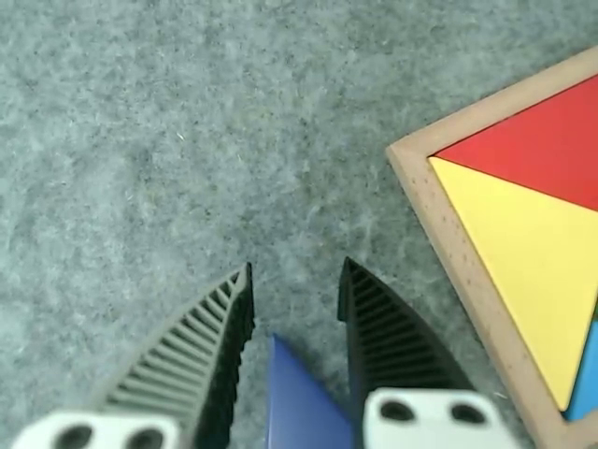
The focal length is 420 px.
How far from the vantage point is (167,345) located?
9.5 centimetres

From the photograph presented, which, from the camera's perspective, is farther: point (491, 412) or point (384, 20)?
point (384, 20)

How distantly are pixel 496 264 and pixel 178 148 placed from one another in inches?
4.85

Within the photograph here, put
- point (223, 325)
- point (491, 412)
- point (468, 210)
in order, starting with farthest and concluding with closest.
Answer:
point (468, 210) > point (223, 325) > point (491, 412)

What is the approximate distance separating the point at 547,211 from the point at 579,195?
0.01 m

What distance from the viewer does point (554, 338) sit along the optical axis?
145mm

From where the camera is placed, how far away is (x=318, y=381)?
0.15m

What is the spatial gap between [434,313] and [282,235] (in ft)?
0.20

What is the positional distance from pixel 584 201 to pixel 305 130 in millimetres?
103

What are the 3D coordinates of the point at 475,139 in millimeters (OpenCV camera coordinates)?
(64, -31, 151)

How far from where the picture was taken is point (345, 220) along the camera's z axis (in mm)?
157

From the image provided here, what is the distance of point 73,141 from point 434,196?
0.449ft

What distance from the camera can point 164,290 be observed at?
0.506 ft

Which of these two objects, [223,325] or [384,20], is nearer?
[223,325]

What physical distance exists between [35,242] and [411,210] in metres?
0.14

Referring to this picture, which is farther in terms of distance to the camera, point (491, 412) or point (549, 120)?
point (549, 120)

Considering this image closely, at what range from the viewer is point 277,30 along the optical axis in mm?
167

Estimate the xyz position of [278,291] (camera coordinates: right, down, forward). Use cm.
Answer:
(-0.7, 2.4, 15.4)

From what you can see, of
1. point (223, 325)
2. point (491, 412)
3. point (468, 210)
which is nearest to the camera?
point (491, 412)

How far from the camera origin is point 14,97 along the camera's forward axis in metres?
0.16

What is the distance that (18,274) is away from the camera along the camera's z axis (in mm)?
155

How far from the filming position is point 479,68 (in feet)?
0.54

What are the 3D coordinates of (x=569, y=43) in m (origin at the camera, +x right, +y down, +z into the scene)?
(0.107, -0.072, 0.165)
